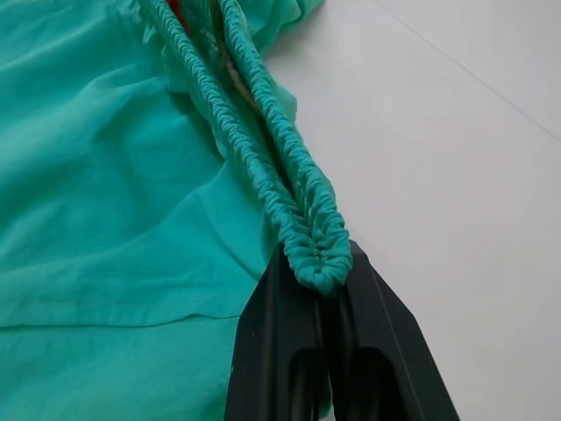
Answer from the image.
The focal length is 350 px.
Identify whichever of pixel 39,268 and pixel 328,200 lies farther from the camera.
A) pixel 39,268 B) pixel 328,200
A)
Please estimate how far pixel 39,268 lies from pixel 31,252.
8 millimeters
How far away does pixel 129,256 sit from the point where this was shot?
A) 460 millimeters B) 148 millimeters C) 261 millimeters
B)
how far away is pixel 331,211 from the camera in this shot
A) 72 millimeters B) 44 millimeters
A)
